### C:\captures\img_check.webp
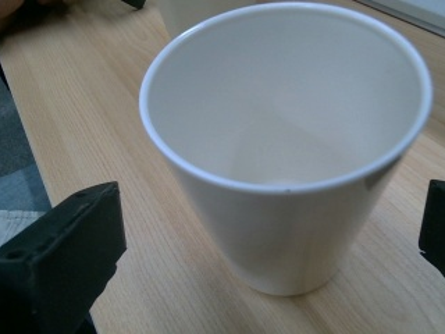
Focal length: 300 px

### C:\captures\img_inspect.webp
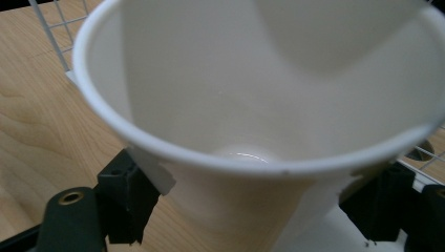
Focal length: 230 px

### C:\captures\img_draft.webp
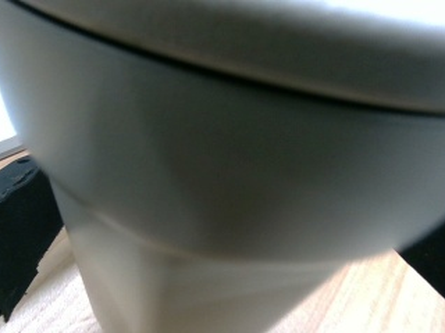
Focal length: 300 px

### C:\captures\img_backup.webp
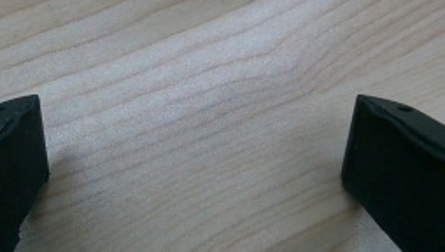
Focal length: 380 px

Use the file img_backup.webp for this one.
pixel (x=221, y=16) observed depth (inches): 4.9
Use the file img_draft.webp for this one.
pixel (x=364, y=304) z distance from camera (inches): 6.6
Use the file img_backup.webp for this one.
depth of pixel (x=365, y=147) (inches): 3.5
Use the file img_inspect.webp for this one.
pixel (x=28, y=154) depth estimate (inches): 7.7
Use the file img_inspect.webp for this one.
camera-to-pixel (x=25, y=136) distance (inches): 8.2
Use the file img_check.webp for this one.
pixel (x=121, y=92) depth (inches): 9.9
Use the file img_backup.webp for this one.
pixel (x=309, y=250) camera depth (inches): 3.9
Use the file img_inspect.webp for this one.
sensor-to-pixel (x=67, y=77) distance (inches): 10.5
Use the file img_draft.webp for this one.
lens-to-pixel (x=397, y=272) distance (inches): 7.4
